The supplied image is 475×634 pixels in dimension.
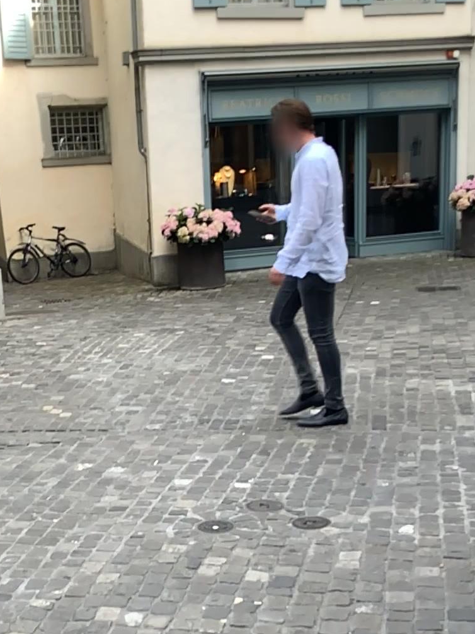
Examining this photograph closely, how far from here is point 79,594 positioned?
3.79 m

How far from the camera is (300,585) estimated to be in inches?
150

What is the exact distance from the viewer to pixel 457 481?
16.0 feet

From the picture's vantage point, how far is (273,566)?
399cm

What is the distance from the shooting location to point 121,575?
395cm

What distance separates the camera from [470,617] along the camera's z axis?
137 inches
